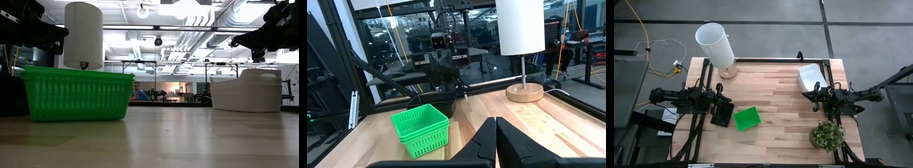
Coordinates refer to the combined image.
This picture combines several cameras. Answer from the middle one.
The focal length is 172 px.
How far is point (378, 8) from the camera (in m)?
3.128
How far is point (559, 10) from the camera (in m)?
3.457
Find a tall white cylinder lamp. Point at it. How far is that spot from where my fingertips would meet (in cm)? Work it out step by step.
Where the fingertips would meet: pixel (497, 123), depth ≈ 10.9 cm
Tall white cylinder lamp: pixel (520, 30), depth ≈ 54.2 cm
Forward = object depth − fingertip depth = 54.2 − 10.9 = 43.3 cm
Right of the fingertips ≈ 11.5 cm
Down from the fingertips ≈ -21.8 cm
Straight-line distance = √(forward² + right² + down²) = √(43.3² + 11.5² + (-21.8)²) = 49.8 cm
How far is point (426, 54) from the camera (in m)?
0.565
